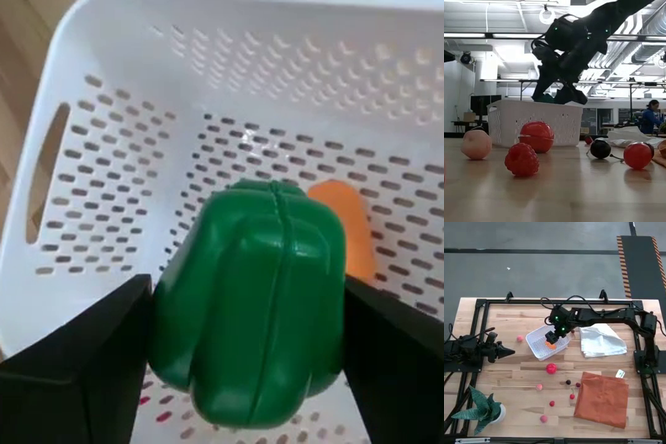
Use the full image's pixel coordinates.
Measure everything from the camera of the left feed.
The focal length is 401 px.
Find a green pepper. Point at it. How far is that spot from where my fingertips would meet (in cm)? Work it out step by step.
Where the fingertips would meet: pixel (246, 290), depth ≈ 10.9 cm
Green pepper: pixel (252, 300), depth ≈ 8.1 cm
Ahead = object depth - fingertip depth = 8.1 - 10.9 = -2.8 cm
Right of the fingertips ≈ -0.2 cm
Down from the fingertips ≈ -0.3 cm
Total distance = √(ahead² + right² + down²) = √((-2.8)² + (-0.2)² + (-0.3)²) = 2.8 cm
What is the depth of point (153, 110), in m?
0.204
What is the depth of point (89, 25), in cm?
15.7
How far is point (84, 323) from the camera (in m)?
0.075
